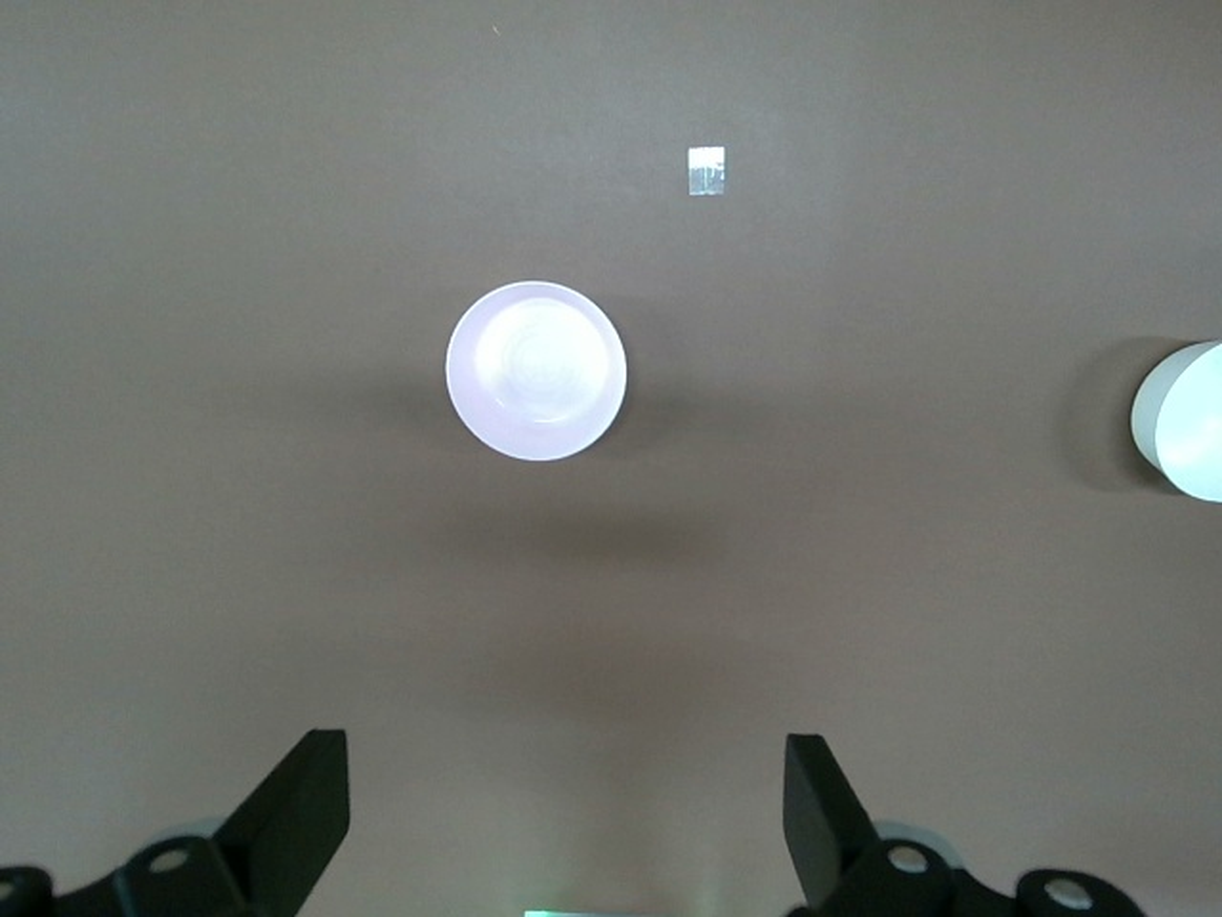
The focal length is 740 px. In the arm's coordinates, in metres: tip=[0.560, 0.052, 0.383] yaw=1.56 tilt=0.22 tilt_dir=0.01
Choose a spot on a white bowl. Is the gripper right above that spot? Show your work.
White bowl: at (537, 367)
Going straight down, the gripper lands at: (599, 387)
Gap right in the picture ≈ -0.044 m
Gap up in the picture ≈ 0.015 m
Picture right, in the arm's axes = (cos(yaw), sin(yaw)) = (cos(1.56), sin(1.56)) = (0.011, 1.000)
Picture up, in the arm's axes = (-sin(yaw), cos(yaw)) = (-1.000, 0.011)
Move = gap right · picture right + gap up · picture up = -0.044 · (0.011, 1.000) + 0.015 · (-1.000, 0.011) = (-0.015, -0.044) m
New position = tip + move = (0.560, 0.052) + (-0.015, -0.044) = (0.545, 0.008) m
Length of the move = √((-0.015)² + (-0.044)²) = 0.046 m
Lined up (within 0.02 m)? 0.046 ≥ 0.02, so no
